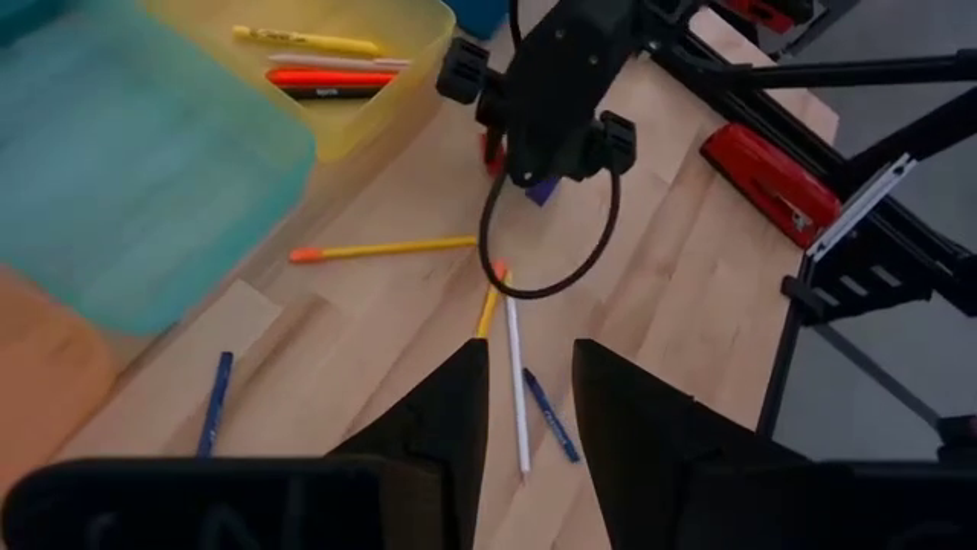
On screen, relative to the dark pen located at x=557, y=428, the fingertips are higher.
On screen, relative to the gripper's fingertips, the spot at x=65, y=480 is lower.
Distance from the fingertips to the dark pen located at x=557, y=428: 333 mm.
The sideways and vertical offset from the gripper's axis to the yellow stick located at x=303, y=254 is 162 mm left and 60 mm down.
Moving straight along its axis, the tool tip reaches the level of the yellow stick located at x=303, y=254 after 281 mm.
